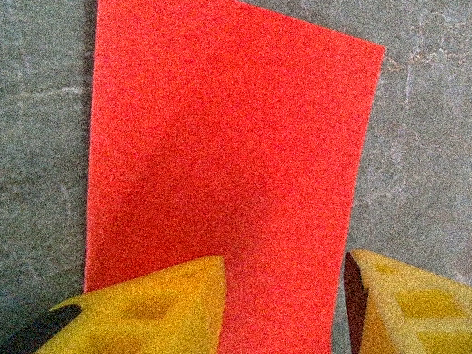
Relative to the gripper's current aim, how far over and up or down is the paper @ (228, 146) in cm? 1.4 centimeters to the left and 3.2 centimeters up
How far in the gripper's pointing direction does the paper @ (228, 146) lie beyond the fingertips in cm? 1.0 centimeters
